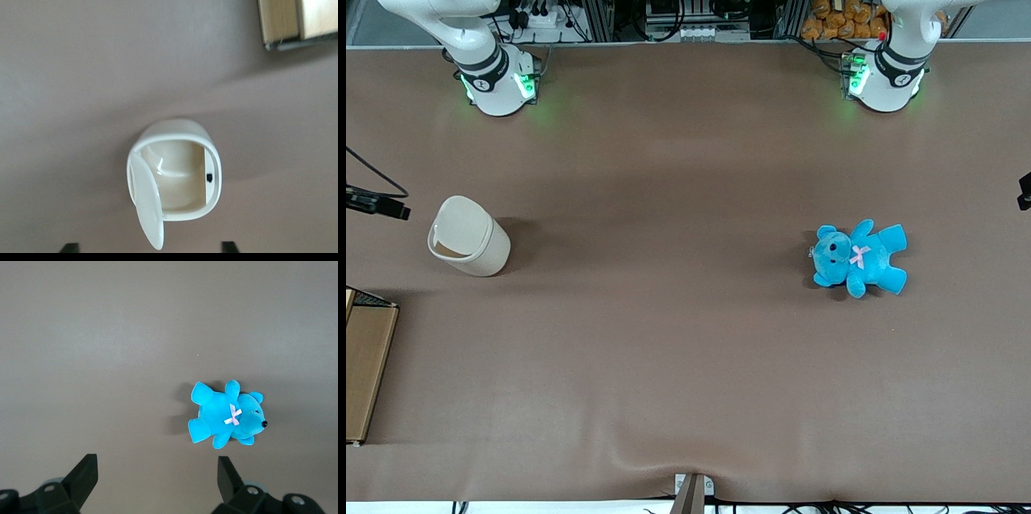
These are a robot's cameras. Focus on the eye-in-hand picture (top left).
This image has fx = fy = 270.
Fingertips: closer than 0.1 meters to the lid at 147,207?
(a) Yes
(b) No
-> b
